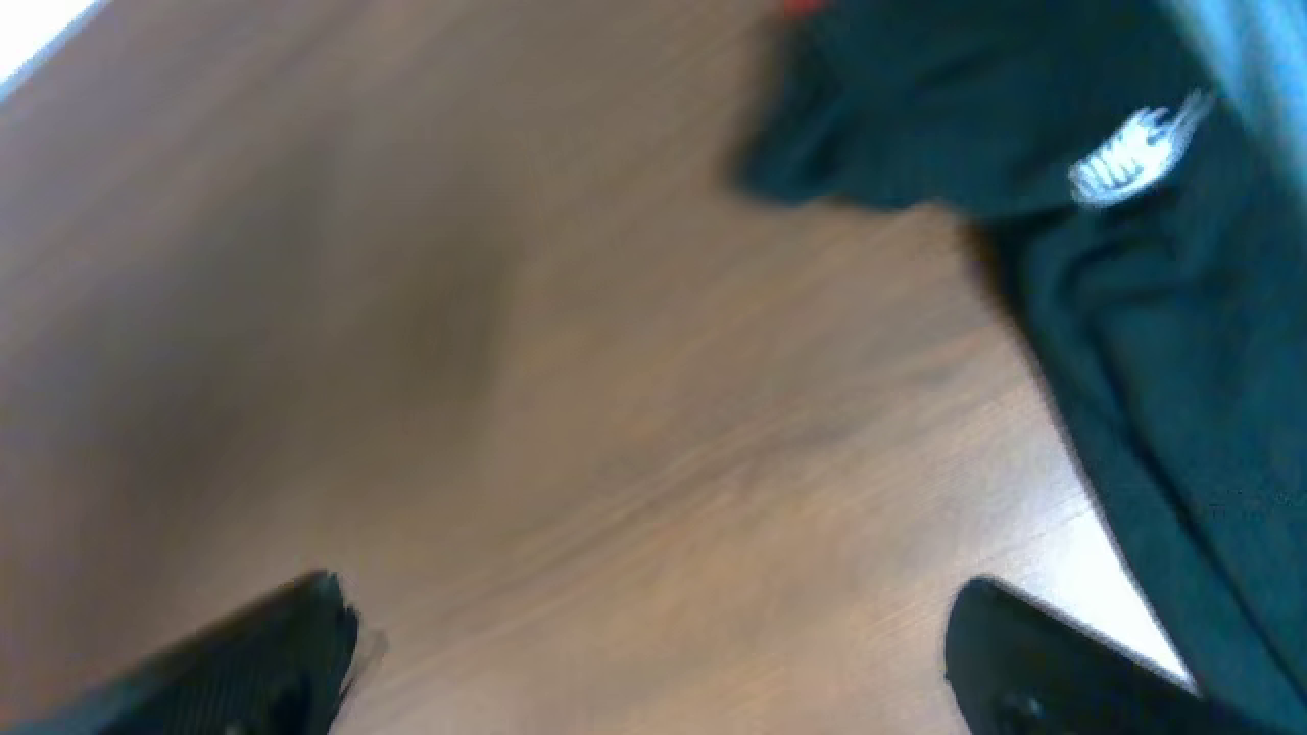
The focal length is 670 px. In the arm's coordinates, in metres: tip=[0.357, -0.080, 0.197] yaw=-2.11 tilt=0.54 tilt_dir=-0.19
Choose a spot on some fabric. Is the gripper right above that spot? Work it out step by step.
Fabric: pixel (950, 99)
Where the gripper would land: (741, 477)
Error right in the image ≈ 0.080 m
Error up in the image ≈ 0.146 m
Image right, in the arm's axes = (cos(yaw), sin(yaw)) = (cos(-2.11), sin(-2.11)) = (-0.513, -0.858)
Image up, in the arm's axes = (-sin(yaw), cos(yaw)) = (0.858, -0.513)
Move = error right * image right + error up * image up = 0.080 * (-0.513, -0.858) + 0.146 * (0.858, -0.513) = (0.084, -0.144) m
Goal = tip + move = (0.357, -0.080) + (0.084, -0.144) = (0.441, -0.224) m
Distance to move = sqrt(0.084^2 + (-0.144)^2) = 0.167 m
Lined up (within 0.02 m)? 0.167 >= 0.02, so no
